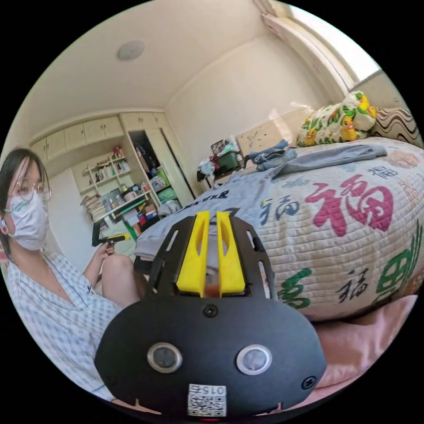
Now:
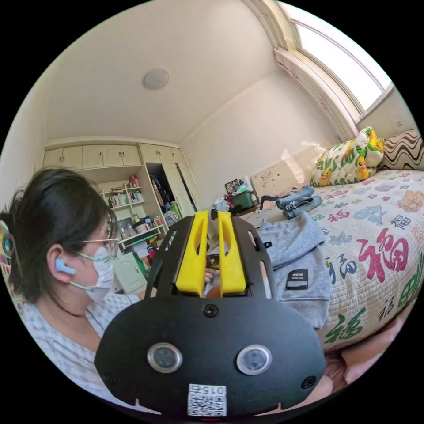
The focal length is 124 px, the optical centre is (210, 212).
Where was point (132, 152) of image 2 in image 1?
[113, 123]
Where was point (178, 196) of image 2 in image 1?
[164, 161]
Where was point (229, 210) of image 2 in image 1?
[214, 171]
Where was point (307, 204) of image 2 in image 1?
[278, 156]
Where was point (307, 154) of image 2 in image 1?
[296, 115]
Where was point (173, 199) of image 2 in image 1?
[159, 165]
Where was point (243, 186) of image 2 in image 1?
[228, 146]
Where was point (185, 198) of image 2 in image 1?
[171, 162]
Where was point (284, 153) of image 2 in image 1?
[272, 113]
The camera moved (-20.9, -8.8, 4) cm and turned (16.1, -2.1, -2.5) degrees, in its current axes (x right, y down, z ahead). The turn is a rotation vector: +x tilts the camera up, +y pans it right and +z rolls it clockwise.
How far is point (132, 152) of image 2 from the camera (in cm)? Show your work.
Match in image 1: (113, 123)
Lens distortion: too large to triangulate
Estimated depth: about 257.1 cm
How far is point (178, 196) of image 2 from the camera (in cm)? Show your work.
Match in image 1: (164, 161)
Lens distortion: too large to triangulate
Estimated depth: about 318.6 cm
